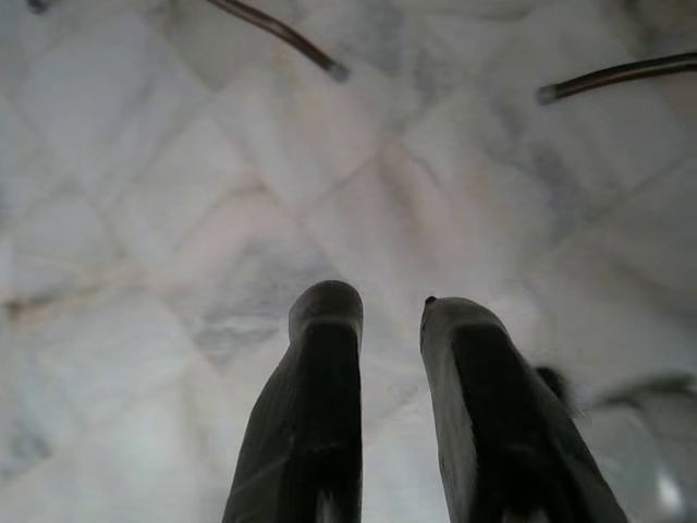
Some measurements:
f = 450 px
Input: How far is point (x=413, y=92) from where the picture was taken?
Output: 70.4 centimetres
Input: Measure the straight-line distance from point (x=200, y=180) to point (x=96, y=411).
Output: 43.9 centimetres
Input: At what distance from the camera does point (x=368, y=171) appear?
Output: 69.0 centimetres
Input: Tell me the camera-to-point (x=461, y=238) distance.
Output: 65.1 centimetres
